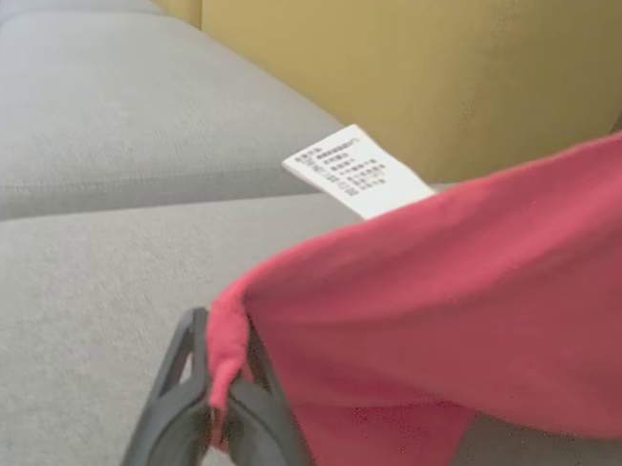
the spot at <211, 270> depth estimate: 309 millimetres
true distance the spot at <152, 141> to the spot at <240, 117>: 145 millimetres
the spot at <392, 80> distance to camera: 735 millimetres
depth at the spot at <80, 8>: 1381 millimetres
the spot at <570, 311> depth: 158 millimetres
